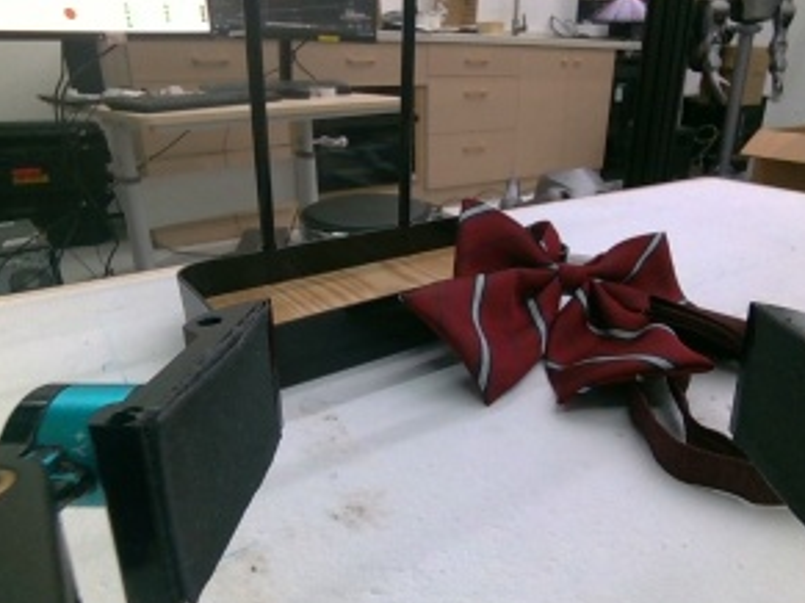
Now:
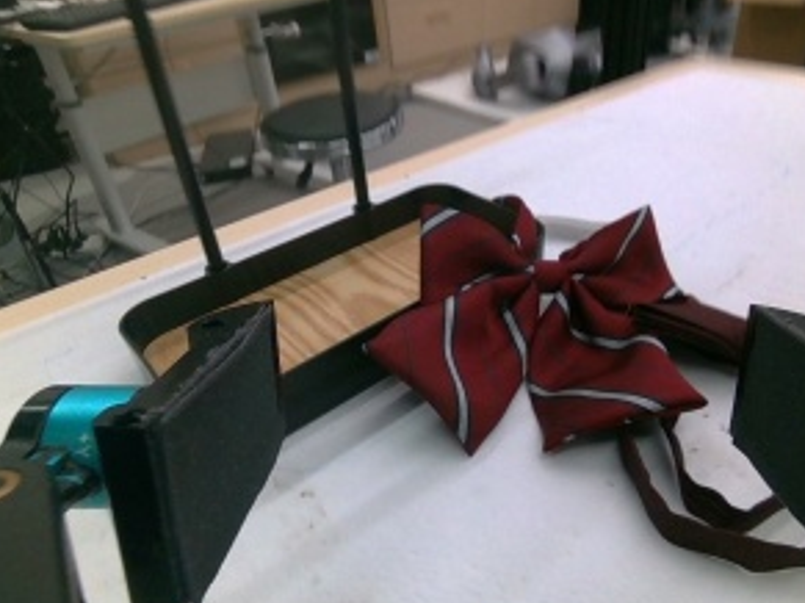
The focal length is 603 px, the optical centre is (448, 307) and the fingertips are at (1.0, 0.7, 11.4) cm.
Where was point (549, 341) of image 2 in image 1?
[567, 329]
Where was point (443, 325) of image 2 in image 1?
[473, 295]
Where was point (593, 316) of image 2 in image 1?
[610, 310]
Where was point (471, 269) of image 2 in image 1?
[501, 259]
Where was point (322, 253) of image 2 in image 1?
[363, 256]
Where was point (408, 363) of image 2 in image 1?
[439, 316]
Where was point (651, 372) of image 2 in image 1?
[663, 344]
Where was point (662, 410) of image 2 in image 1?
[672, 369]
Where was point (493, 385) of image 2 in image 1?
[514, 354]
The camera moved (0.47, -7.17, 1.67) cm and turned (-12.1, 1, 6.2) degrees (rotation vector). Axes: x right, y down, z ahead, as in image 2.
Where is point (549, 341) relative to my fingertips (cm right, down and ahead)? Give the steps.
Same point in image 1: (567, 329)
Lens distortion: small
Corrected for the turn = (567, 329) rotated by (12.1, -1, -6.2) degrees = (553, 188)
Parallax in y = 188 − 341 = -153 px
Pixels from centre = 188 − 307 = -119 px
Depth = (focal length × move down − pixels from centre × move ahead) / parallax = (603 × (-7.17) − (-119) × 1.67) / (-153) = (-4323.51 − (-198.73)) / (-153) = -4124.78 / (-153) = 27.0 cm
Right of the camera = (x − centre x) × depth / focal length = (549 − 448) × 27.0 / 603 = 4.5 cm
Down from the camera = (y − centre y) × depth / focal length = (341 − 307) × 27.0 / 603 = 1.5 cm
Offset = (right, down, depth) − fingertips = (4.5, 1.5, 27.0) − (1.0, 0.7, 11.4) = (3.5, 0.8, 15.6) cm
Between the fingers? no
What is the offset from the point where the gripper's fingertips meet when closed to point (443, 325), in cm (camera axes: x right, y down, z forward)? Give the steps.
Same point in image 1: (473, 295)
Lens distortion: small
Corrected for the turn = (473, 295) rotated by (12.1, -1, -6.2) degrees = (454, 163)
Parallax in y = 163 − 325 = -162 px
Pixels from centre = 163 − 307 = -144 px
Depth = (focal length × move down − pixels from centre × move ahead) / parallax = (603 × (-7.17) − (-144) × 1.67) / (-162) = (-4323.51 − (-240.48)) / (-162) = -4083.03 / (-162) = 25.2 cm
Right of the camera = (x − centre x) × depth / focal length = (443 − 448) × 25.2 / 603 = -0.2 cm
Down from the camera = (y − centre y) × depth / focal length = (325 − 307) × 25.2 / 603 = 0.8 cm
Offset = (right, down, depth) − fingertips = (-0.2, 0.8, 25.2) − (1.0, 0.7, 11.4) = (-1.2, 0.1, 13.8) cm
Between the fingers? no
